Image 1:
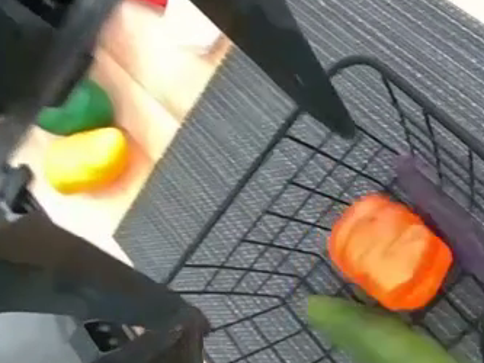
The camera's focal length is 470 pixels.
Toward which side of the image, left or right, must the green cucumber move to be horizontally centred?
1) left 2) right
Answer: 1
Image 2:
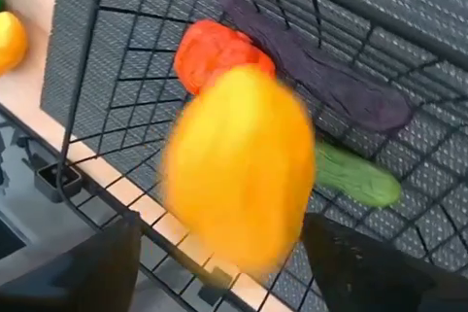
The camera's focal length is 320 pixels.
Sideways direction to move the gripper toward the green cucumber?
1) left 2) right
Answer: 2
